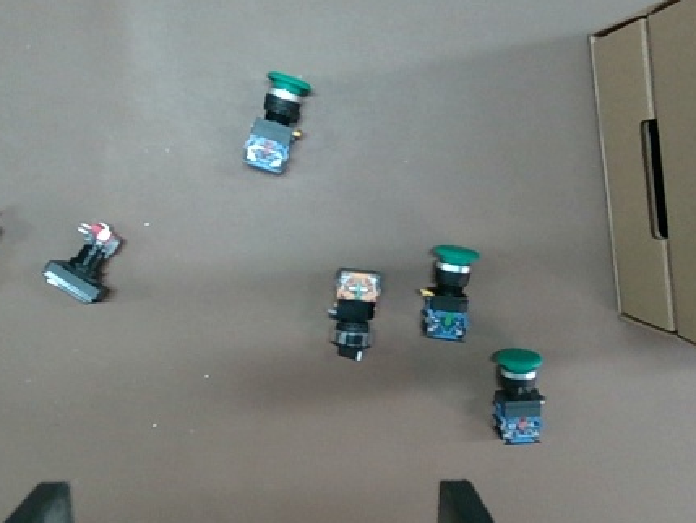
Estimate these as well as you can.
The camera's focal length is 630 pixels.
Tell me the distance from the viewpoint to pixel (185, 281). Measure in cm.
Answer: 54.6 cm
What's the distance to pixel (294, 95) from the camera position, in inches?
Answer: 20.1 in
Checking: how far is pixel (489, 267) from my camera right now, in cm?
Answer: 56.4 cm
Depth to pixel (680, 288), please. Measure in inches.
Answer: 18.6 in
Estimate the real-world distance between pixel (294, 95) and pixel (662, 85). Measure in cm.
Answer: 26.8 cm
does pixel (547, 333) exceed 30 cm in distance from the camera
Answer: yep
